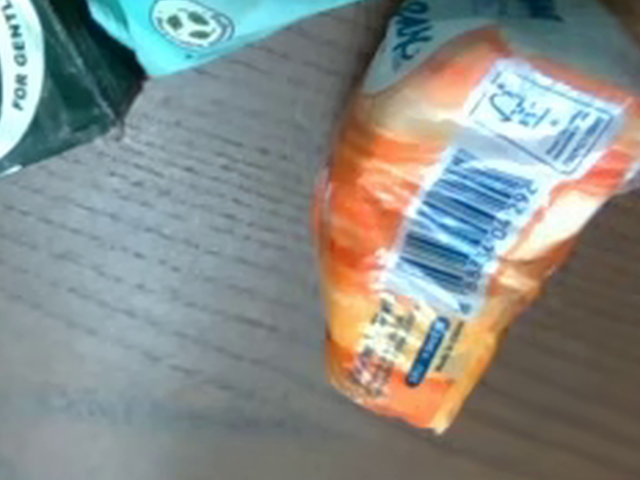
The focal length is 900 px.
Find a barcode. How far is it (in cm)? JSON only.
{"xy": [478, 202], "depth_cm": 13.3}
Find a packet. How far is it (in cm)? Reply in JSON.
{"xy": [508, 122], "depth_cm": 12.6}
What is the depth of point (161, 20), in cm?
15.1
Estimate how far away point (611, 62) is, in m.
0.12
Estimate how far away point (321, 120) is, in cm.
18.7
